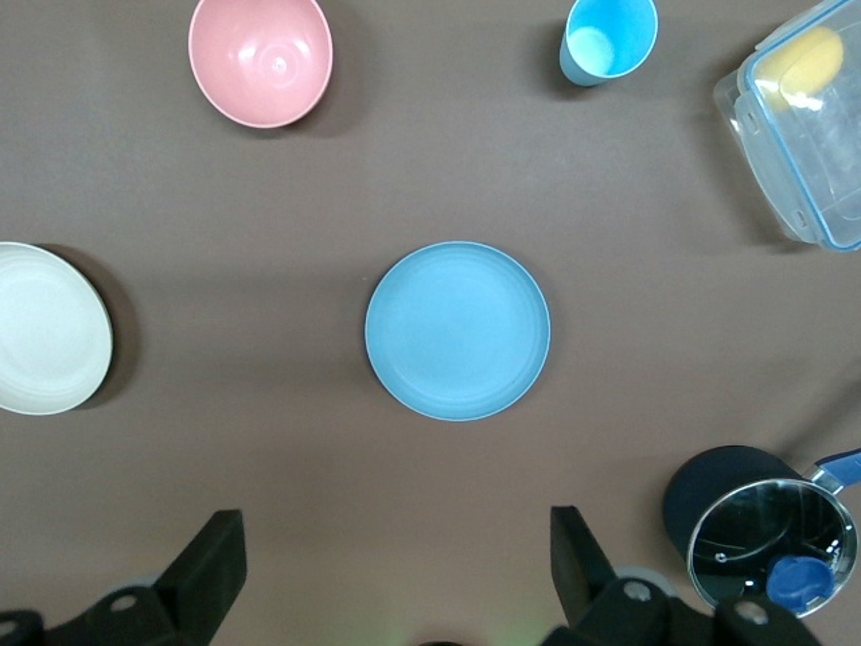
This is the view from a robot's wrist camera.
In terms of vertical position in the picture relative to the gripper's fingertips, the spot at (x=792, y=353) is further up.
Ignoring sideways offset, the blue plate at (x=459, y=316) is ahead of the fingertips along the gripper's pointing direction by 41 cm.
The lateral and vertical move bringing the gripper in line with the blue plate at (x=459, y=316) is 4 cm right and 2 cm up.
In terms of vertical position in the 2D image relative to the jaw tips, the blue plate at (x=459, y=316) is further up.
